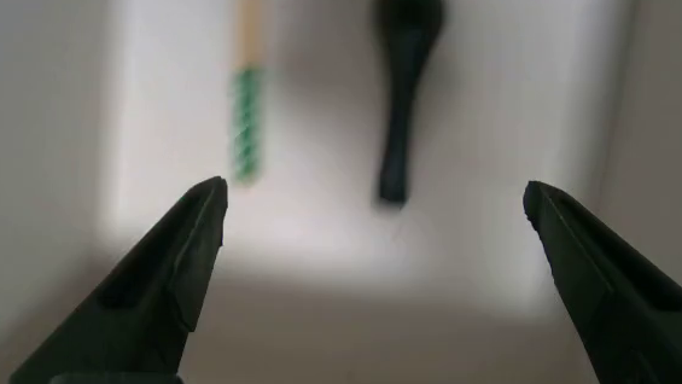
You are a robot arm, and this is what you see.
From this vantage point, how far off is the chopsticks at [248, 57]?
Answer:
26.3 centimeters
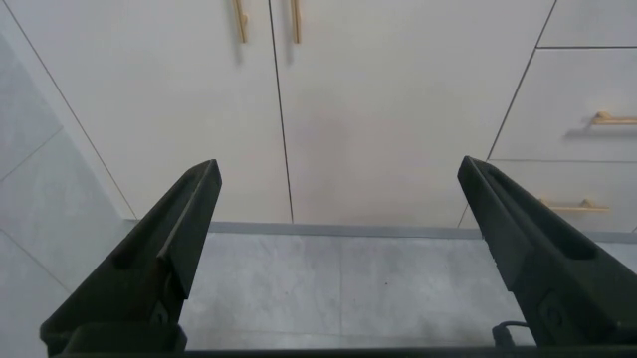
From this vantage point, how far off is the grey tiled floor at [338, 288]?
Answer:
80.5 centimeters
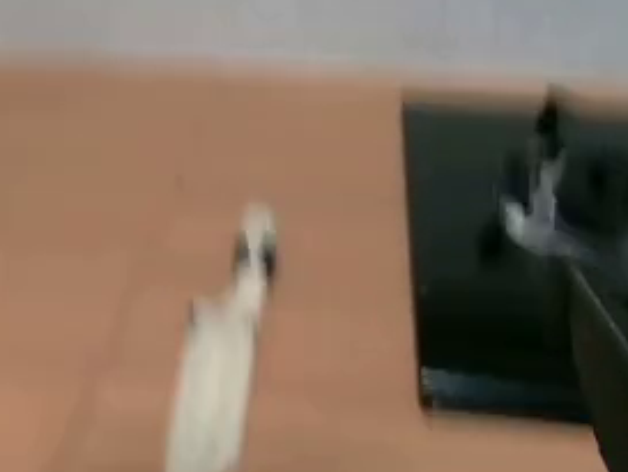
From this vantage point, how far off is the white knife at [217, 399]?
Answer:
41.1 centimeters
